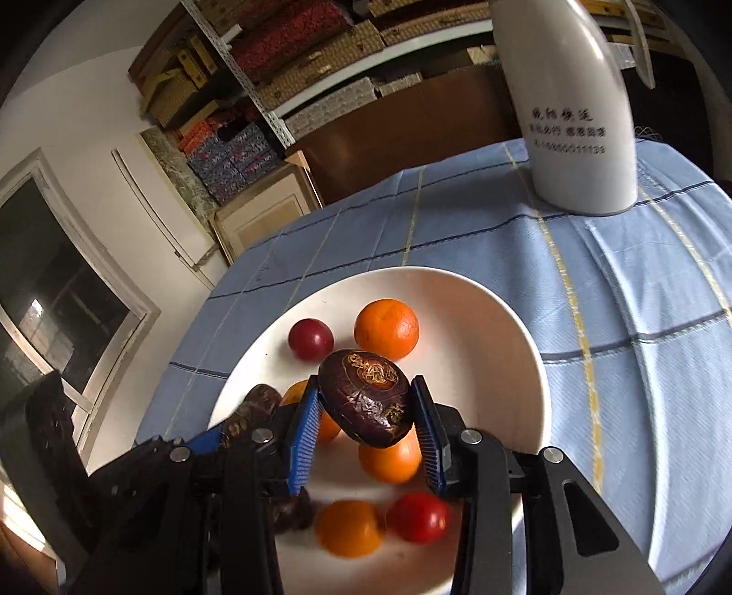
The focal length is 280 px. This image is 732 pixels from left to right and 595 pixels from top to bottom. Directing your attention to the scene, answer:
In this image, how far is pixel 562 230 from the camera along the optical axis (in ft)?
0.724

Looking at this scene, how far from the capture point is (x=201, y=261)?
4.237 feet

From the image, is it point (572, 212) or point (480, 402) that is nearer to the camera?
point (480, 402)

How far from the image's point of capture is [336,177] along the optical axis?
106.3 cm

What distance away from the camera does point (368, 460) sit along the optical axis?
136mm

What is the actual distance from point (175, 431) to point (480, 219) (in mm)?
478

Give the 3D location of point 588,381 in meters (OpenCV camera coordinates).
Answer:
(0.136, 0.043, 0.131)

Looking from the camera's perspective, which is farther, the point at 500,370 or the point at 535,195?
the point at 535,195

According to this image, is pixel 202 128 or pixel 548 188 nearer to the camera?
pixel 548 188

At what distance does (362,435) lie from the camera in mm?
101

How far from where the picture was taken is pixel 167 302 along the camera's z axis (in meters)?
1.113

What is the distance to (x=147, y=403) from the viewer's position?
0.923 m

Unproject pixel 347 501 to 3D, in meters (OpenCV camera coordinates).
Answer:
(-0.011, 0.098, 0.122)

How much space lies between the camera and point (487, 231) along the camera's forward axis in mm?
277

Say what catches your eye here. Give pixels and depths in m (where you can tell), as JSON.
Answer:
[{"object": "blue checked tablecloth", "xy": [617, 293]}, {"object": "white plate", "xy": [512, 348], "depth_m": 0.147}, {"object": "tall white thermos jug", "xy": [576, 119]}, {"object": "orange", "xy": [386, 328], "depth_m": 0.188}, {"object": "red tomato", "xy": [310, 338], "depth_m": 0.225}]

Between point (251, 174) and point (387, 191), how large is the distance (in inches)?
42.40

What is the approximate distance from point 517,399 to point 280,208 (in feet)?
4.028

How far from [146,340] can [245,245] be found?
68.4 cm
